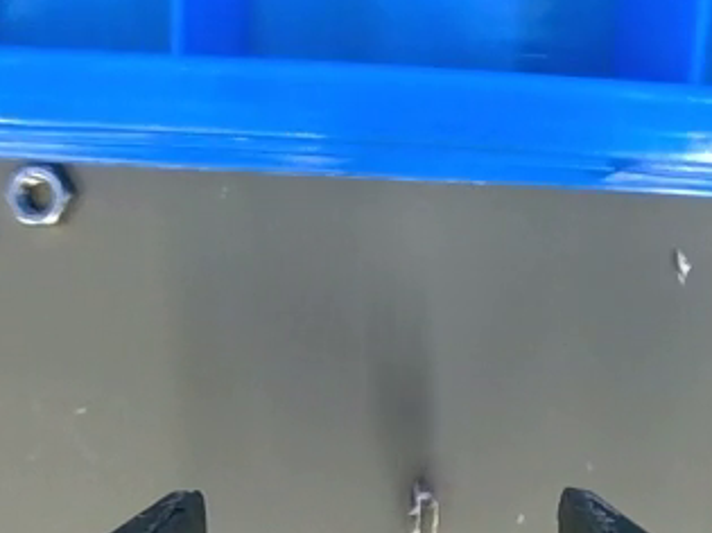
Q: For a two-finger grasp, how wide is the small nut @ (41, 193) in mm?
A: 15 mm
